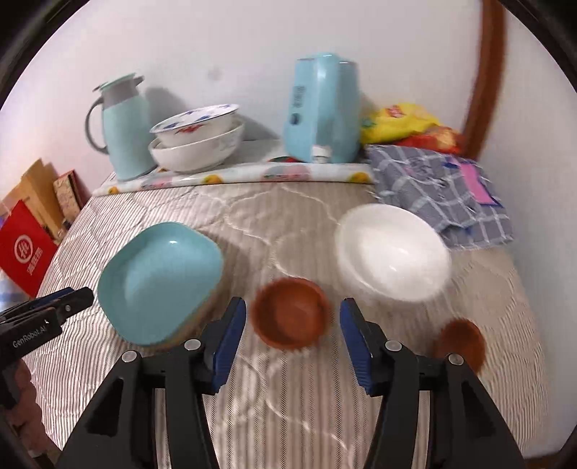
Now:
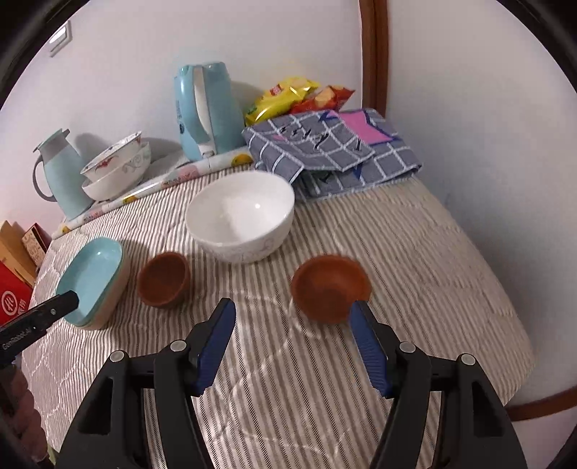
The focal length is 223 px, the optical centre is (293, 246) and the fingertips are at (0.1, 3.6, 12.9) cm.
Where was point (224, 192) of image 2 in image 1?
[369, 221]
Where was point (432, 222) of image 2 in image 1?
[513, 296]
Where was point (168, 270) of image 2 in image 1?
[300, 304]
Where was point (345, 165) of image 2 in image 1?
[461, 220]
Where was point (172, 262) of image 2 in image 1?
[305, 294]
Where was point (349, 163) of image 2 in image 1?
[464, 219]
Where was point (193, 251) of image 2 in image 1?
[315, 278]
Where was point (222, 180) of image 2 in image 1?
[366, 207]
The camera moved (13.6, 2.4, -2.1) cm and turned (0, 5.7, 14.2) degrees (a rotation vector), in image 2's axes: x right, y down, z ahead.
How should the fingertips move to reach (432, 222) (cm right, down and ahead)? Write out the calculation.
Match in image 1: (513, 296)
Lens distortion: too large to triangulate
Estimated depth ≈ 27.1 cm
Right of the camera ≈ 19.9 cm
Down from the camera ≈ -3.4 cm
Offset = (right, down, depth) − fingertips = (19.9, -3.4, 27.1) − (0.1, 3.6, 12.9) = (19.8, -7.0, 14.2) cm
Is that point where the fingertips would close? no
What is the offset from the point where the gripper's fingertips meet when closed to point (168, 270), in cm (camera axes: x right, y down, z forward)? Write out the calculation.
Match in image 1: (300, 304)
Lens distortion: too large to triangulate
Estimated depth ≈ 23.1 cm
Right of the camera ≈ -14.5 cm
Down from the camera ≈ 2.9 cm
Offset = (right, down, depth) − fingertips = (-14.5, 2.9, 23.1) − (0.1, 3.6, 12.9) = (-14.6, -0.7, 10.2) cm
Is that point where the fingertips would close? no
